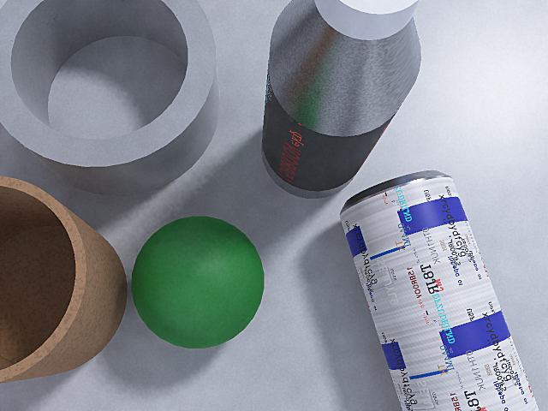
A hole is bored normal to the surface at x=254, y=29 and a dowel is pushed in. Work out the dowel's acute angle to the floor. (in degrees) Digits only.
90
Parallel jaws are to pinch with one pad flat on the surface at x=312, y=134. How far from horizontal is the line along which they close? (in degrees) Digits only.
0
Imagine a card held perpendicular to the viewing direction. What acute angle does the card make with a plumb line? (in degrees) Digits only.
76
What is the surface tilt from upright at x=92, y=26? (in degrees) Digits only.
0
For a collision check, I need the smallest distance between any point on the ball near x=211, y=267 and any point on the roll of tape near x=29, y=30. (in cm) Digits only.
2.6
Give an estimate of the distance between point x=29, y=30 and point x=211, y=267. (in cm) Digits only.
13.9
